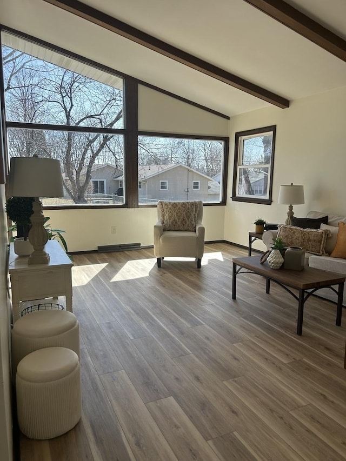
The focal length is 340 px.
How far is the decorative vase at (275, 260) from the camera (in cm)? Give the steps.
Edge pixels: (275, 249), (275, 269)
True size ≈ 19.2 cm
Apparent size = 269 − 249 = 20 px
Depth = focal length × true size ÷ apparent size = 340 × 19.2 ÷ 20 = 326.4 cm
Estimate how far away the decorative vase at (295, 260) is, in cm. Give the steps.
Edge pixels: (294, 247), (294, 270)
True size ≈ 22.6 cm
Apparent size = 270 − 247 = 23 px
Depth = focal length × true size ÷ apparent size = 340 × 22.6 ÷ 23 = 334.1 cm
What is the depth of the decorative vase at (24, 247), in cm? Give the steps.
Edge pixels: (13, 247), (32, 247)
True size ≈ 16.0 cm
Apparent size = 32 − 13 = 19 px
Depth = focal length × true size ÷ apparent size = 340 × 16.0 ÷ 19 = 286.3 cm
